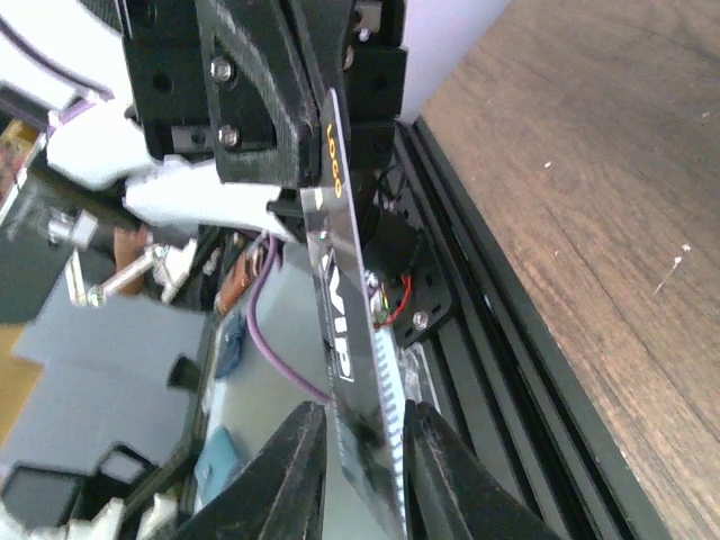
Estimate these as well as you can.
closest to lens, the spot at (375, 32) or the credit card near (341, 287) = The credit card near (341, 287)
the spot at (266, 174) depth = 13.0 centimetres
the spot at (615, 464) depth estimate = 22.8 centimetres
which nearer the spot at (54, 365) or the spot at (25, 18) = The spot at (25, 18)
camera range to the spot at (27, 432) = 252.9 centimetres
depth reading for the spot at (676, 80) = 29.7 centimetres
